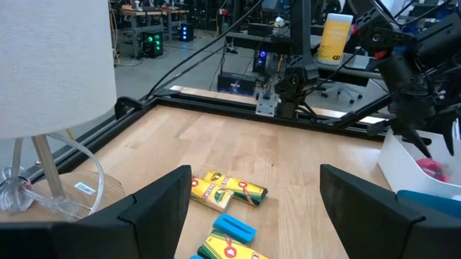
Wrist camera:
fingertips to the yellow crayon box at x=250, y=193 (metres) = 0.265
